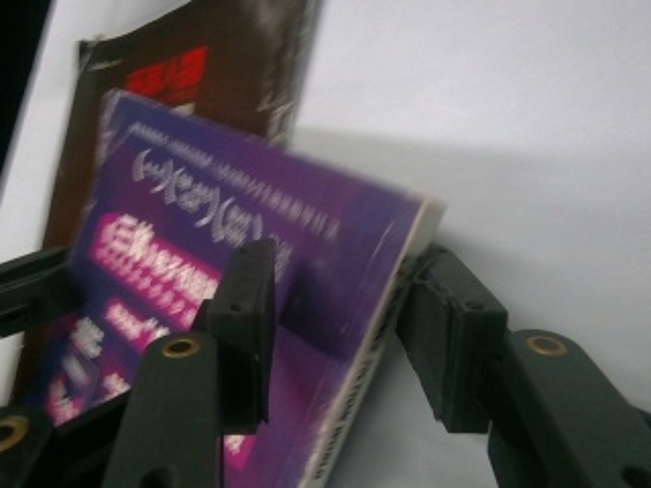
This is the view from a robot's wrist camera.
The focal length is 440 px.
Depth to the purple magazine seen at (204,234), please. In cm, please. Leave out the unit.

15.2

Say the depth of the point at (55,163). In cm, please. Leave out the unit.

30.3

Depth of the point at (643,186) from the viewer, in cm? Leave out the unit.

8.7

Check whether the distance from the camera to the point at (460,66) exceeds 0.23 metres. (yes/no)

No.

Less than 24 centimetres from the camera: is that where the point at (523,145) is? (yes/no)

Yes.

